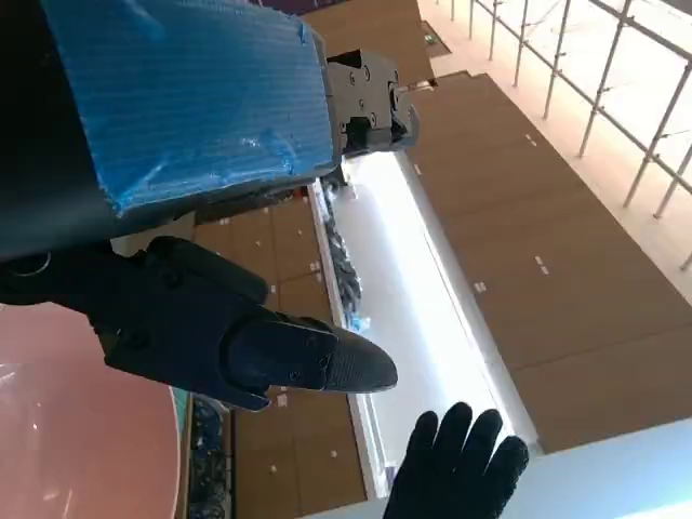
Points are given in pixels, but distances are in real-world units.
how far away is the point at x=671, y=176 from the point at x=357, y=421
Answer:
8.3 ft
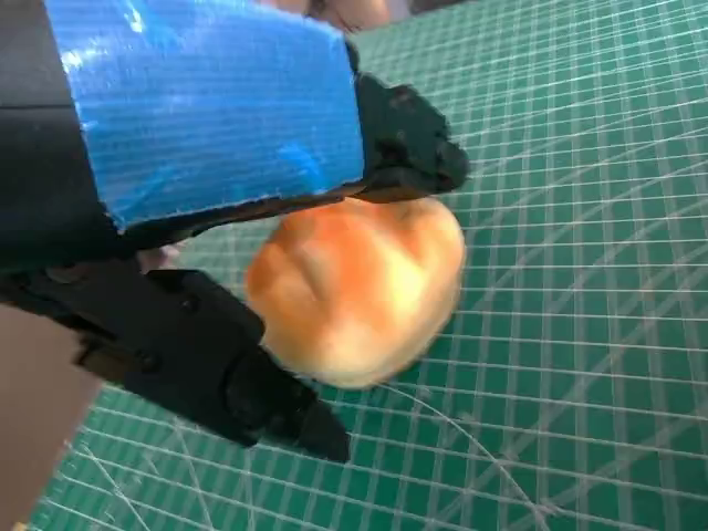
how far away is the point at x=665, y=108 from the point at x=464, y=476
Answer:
0.6 ft
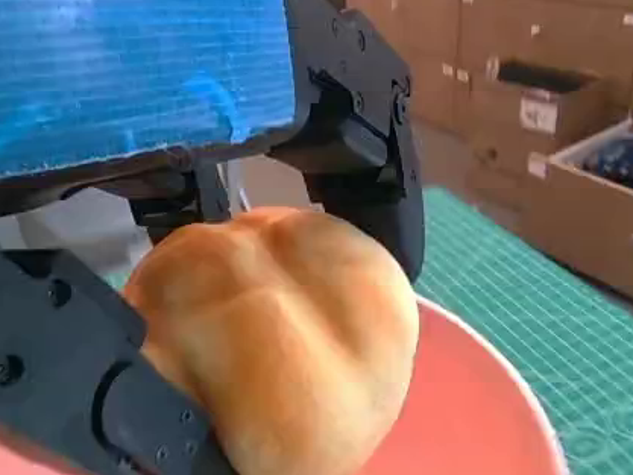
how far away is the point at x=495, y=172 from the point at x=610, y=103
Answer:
1.3 ft
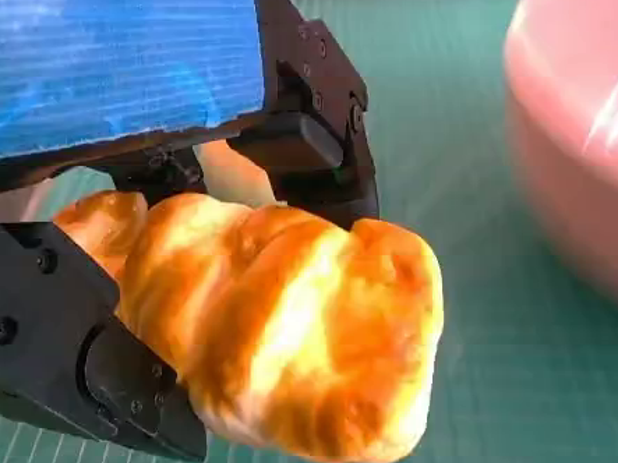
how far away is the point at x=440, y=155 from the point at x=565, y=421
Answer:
0.6 ft
